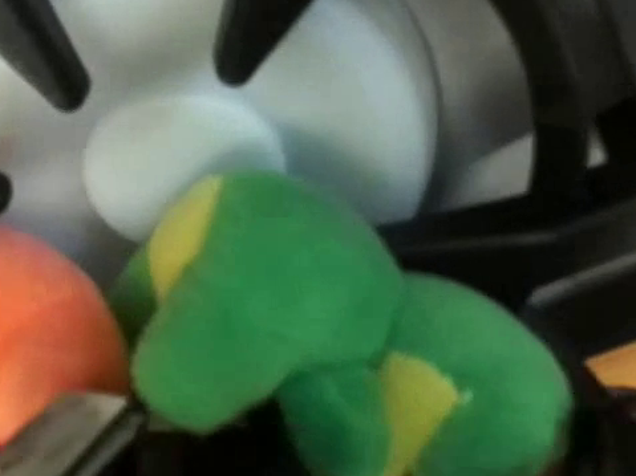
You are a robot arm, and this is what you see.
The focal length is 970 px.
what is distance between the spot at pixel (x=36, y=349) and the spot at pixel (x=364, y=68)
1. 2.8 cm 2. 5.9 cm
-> 2
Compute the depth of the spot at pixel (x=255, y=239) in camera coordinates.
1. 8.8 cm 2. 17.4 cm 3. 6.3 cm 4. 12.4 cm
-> 4
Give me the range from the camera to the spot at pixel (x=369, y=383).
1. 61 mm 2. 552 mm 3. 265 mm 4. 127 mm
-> 4
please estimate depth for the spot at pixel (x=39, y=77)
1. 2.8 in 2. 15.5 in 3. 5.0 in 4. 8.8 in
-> 3
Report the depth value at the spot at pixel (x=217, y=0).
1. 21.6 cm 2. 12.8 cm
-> 2
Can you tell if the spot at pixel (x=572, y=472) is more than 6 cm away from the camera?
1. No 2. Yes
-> 2
